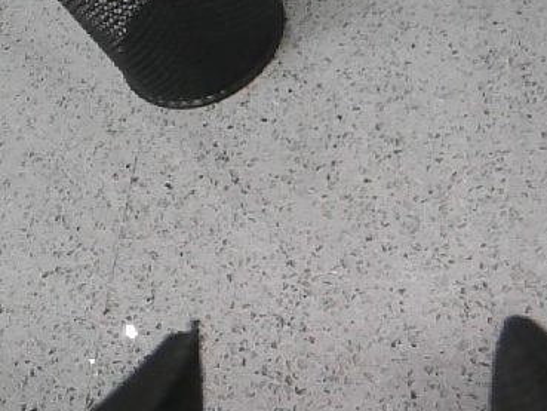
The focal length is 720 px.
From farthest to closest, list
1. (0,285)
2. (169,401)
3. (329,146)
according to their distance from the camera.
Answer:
(0,285)
(329,146)
(169,401)

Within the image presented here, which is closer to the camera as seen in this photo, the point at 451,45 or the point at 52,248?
the point at 451,45

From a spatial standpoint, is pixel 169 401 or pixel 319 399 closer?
pixel 169 401

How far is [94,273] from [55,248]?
0.025 m

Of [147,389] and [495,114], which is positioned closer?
[147,389]

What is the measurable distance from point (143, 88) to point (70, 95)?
0.159ft

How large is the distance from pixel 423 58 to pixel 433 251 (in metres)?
0.087

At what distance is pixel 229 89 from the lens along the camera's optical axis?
322mm

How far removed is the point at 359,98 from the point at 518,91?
65mm

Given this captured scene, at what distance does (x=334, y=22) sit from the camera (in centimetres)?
32.3

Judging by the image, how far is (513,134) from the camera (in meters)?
0.267

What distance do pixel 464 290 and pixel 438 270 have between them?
0.039 ft

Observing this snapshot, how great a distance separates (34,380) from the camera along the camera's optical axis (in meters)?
0.293

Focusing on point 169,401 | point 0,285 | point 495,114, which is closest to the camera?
point 169,401

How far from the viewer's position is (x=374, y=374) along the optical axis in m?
0.246

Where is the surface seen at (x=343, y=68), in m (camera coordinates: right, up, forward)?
(0.030, 0.059, 0.310)

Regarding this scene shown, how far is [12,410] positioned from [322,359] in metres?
0.122

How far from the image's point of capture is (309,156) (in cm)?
29.6

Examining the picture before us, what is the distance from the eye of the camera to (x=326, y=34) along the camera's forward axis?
1.055ft

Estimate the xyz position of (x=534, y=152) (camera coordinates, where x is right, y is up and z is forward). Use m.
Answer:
(0.097, 0.020, 0.261)

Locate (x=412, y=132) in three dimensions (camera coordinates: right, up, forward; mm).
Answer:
(55, 29, 283)

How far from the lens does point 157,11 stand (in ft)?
0.917

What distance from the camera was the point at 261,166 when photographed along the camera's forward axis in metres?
0.301
